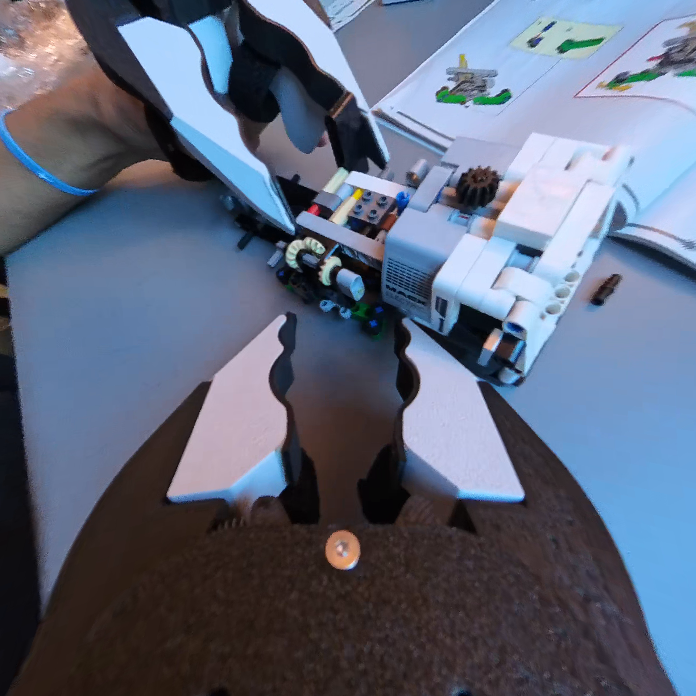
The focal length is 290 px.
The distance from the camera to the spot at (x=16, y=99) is 373 millimeters.
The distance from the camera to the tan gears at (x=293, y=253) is 131 millimeters.
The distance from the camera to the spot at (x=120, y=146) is 216 millimeters.
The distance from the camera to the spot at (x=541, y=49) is 198 millimeters.
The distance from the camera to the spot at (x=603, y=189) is 89 millimeters.
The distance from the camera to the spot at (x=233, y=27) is 150 millimeters.
